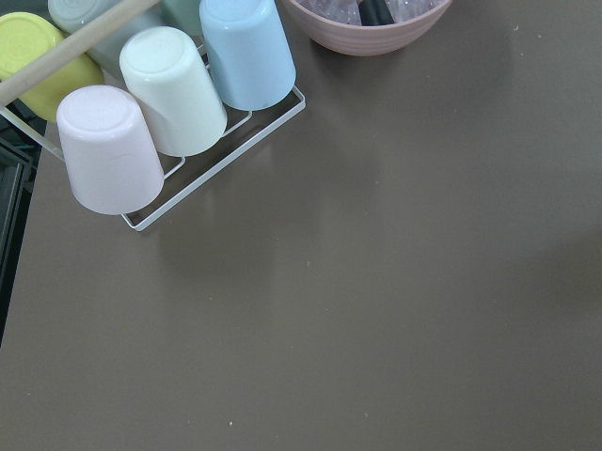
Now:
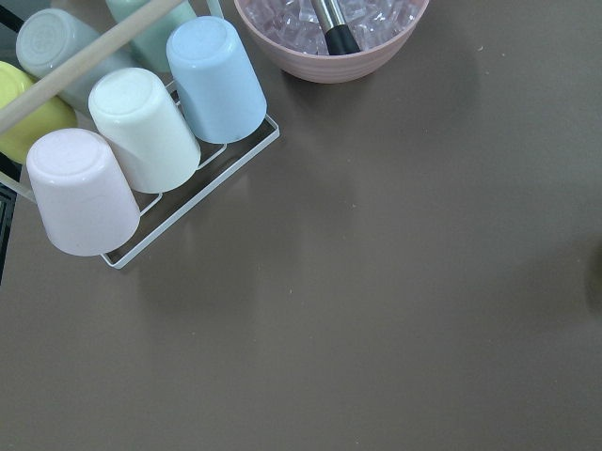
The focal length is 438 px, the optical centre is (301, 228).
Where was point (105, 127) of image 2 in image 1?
[135, 85]
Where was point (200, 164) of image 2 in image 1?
[226, 131]
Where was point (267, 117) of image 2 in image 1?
[294, 88]
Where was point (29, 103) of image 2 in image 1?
[61, 57]
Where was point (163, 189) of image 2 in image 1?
[188, 153]
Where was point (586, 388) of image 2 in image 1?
[598, 378]
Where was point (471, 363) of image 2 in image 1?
[484, 345]
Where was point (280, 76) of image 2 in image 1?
[309, 46]
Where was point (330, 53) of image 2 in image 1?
[363, 23]
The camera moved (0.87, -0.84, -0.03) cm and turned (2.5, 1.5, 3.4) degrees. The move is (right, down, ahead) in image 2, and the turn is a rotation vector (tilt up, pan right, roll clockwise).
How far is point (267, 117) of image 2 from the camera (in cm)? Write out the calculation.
Match in image 1: (294, 88)
Lens distortion: small
Without the rotation = (294, 88) rotated by (-2.5, -1.5, -3.4) degrees = (275, 110)
Disparity in x = 275 - 267 = 8 px, too small to triangulate
Depth by eye ≈ 48.3 cm
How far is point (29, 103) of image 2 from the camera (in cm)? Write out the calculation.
Match in image 1: (61, 57)
Lens distortion: small
Without the rotation = (61, 57) rotated by (-2.5, -1.5, -3.4) degrees = (40, 91)
Disparity in y = 91 - 103 = -12 px
Pixels from centre = 91 - 228 = -137 px
Depth = (focal length × move down - pixels from centre × move ahead) / disparity = (438 × (-0.84) - (-137) × (-0.03)) / (-12) = (-367.92 - 4.11) / (-12) = -372.03 / (-12) = 31.0 cm
